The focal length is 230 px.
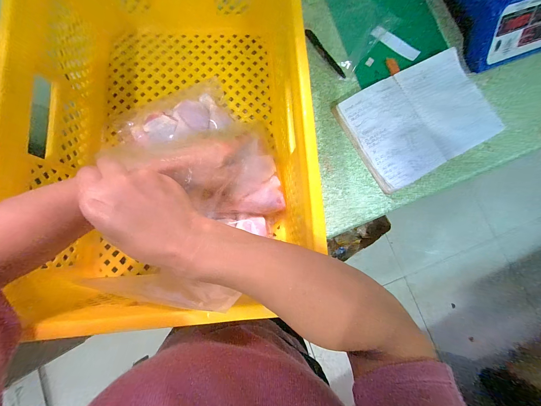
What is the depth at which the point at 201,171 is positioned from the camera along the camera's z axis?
0.288 m

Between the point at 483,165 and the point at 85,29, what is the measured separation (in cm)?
78.5

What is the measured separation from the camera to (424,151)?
0.446 m

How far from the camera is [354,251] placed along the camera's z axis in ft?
3.796

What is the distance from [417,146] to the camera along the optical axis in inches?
17.58

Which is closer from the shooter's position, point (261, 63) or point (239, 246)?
point (239, 246)

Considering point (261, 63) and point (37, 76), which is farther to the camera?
point (261, 63)

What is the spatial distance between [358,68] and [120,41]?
0.473 m

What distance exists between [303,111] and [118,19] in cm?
41.3

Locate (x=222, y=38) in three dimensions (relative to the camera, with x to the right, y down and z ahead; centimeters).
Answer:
(-9.5, -32.6, 46.0)

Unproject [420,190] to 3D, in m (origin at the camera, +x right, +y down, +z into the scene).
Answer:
(0.291, -0.024, 0.448)

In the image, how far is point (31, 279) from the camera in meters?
0.276

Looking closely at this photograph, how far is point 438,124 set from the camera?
451 millimetres

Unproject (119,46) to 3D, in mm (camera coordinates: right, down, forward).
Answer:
(-285, -295, 437)

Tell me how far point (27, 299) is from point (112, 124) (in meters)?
0.294

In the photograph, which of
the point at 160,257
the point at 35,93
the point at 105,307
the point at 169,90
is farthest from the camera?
the point at 169,90

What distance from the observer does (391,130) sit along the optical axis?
44.7 centimetres

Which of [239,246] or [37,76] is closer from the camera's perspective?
[239,246]

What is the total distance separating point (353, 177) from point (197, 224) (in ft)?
1.112

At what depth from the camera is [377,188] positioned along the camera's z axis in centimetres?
44.1

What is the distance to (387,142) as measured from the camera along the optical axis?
1.458ft

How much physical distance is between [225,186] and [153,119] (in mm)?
189

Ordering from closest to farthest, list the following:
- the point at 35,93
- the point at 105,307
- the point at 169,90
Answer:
the point at 105,307 < the point at 35,93 < the point at 169,90
